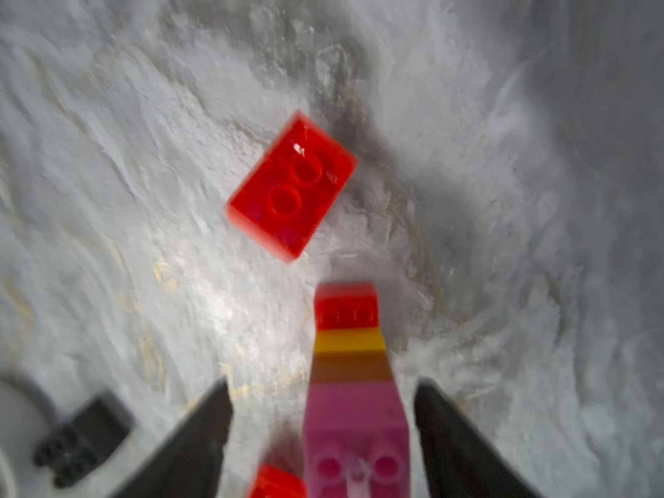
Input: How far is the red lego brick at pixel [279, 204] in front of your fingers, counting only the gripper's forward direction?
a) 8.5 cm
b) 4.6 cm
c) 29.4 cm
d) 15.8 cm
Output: b)
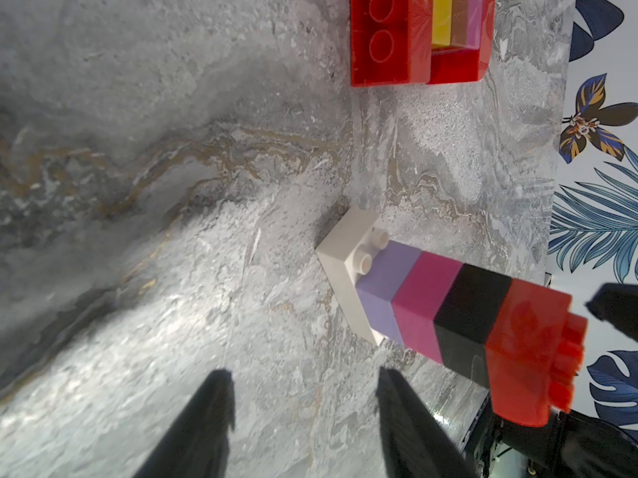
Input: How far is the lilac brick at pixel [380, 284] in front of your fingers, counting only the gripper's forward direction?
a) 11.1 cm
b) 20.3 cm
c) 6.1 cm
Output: c)
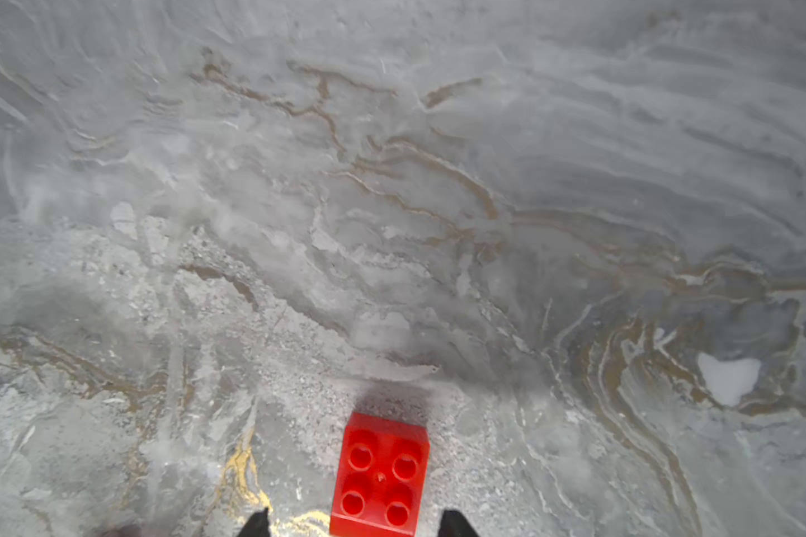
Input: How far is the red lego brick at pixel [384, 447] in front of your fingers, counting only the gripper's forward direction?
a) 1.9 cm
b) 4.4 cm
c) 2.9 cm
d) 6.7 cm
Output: b)
